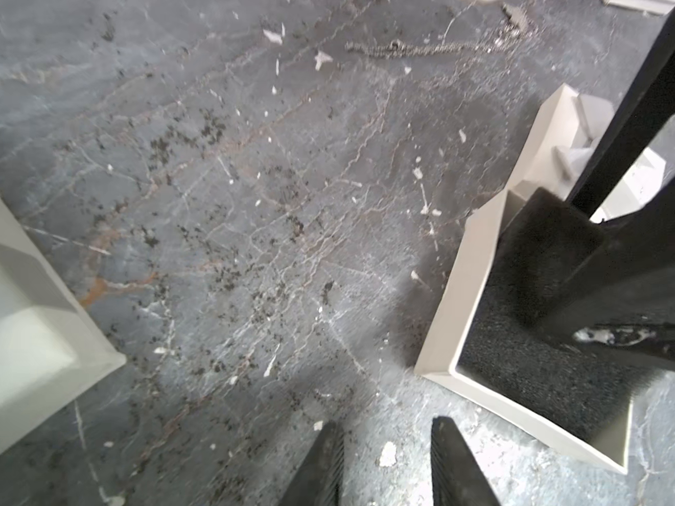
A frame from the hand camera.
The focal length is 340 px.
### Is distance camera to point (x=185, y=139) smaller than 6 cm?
nope

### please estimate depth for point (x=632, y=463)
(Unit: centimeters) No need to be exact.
14 cm

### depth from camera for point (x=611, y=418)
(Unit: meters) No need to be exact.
0.11 m

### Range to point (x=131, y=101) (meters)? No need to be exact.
0.15 m

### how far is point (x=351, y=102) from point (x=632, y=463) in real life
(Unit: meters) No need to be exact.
0.20 m

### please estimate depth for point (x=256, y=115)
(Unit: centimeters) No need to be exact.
16 cm

